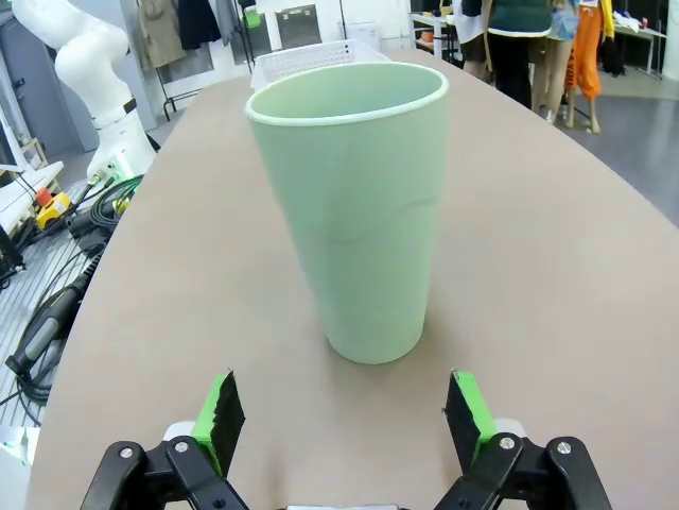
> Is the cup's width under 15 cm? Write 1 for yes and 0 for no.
1
